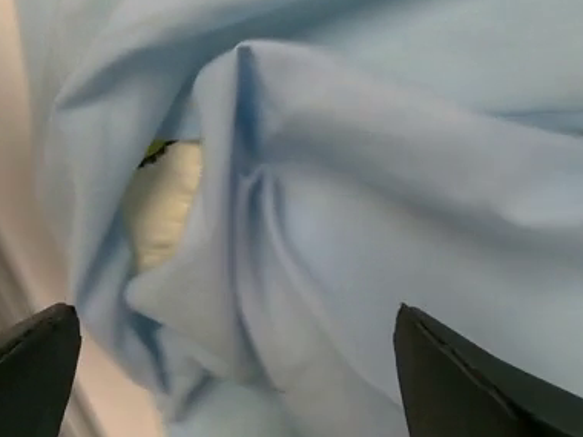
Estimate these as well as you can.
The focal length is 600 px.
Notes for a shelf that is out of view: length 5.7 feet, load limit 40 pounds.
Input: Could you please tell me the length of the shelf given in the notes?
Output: 5.7 feet
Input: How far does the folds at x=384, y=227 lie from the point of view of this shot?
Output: 20.8 centimeters
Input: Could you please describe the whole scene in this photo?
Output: A crumpled light blue cloth fills most of the view, with several soft folds running across it. A cream-coloured item with a small dark and yellow-green mark shows through a gap in the cloth. Two black gripper fingers reach in from the bottom of the photo, and a pale surface is visible along the left side.
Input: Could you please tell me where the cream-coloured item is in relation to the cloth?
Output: The cream-coloured item is partly under the cloth, showing through a gap between its folds.
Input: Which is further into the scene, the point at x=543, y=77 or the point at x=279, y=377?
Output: the point at x=279, y=377
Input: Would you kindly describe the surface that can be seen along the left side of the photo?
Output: It is a blurry, pale surface with a slightly pinkish tone and a darker strip near the lower left edge.
